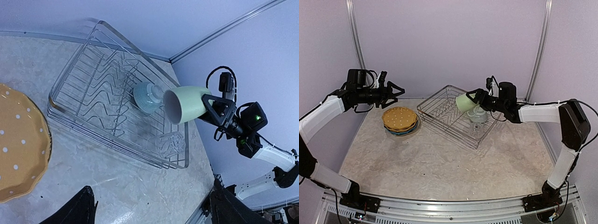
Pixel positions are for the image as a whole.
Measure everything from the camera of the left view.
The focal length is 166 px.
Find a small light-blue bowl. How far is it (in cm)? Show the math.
Pixel: (147, 97)
Edges: (143, 111), (150, 83)
Span in pixels = √((150 − 143)² + (111 − 83)²) = 29 px
Physical span ≈ 9.4 cm
Depth = focal length × physical span ÷ span in pixels = 166 × 9.4 ÷ 29 = 53.8 cm
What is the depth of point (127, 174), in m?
0.424
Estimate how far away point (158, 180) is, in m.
0.498
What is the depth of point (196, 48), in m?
0.873
